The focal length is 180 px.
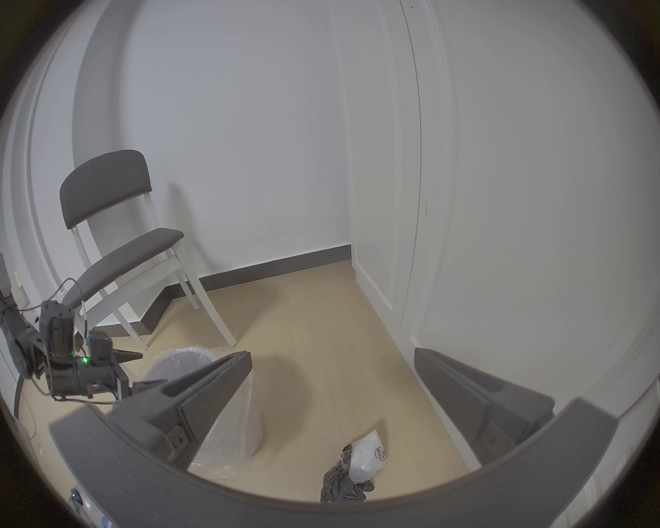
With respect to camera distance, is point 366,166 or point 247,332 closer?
point 366,166

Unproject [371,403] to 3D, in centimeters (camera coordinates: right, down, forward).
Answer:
(10.8, 35.8, 38.2)

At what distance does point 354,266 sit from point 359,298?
0.135 metres

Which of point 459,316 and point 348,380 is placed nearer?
point 459,316

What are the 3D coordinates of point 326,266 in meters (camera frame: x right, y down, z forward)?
(-0.018, 0.011, 0.979)

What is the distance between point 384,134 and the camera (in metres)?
0.309

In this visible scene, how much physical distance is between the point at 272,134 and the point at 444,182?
721 mm

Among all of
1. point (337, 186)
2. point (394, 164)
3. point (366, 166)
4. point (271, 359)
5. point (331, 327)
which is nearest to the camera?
point (394, 164)

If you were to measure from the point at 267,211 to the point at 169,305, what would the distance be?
79.4cm

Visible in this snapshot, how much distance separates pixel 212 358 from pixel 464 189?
0.496 m

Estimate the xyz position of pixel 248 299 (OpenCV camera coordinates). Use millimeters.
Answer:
(-390, 166, 800)

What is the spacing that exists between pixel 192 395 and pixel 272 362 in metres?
0.560

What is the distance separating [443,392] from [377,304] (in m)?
0.559

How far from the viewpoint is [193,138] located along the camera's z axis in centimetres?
53.6

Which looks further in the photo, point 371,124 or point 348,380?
point 348,380

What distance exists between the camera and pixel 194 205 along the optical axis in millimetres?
674

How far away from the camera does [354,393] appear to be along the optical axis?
16.23 inches

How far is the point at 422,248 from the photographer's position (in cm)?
29.7

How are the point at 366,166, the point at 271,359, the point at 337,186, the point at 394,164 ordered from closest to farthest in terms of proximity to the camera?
the point at 394,164
the point at 366,166
the point at 271,359
the point at 337,186

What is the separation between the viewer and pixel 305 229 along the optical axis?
86.9 centimetres

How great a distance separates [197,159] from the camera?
585 millimetres

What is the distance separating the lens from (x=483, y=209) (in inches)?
6.37

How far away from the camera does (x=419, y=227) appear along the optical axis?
0.293 metres
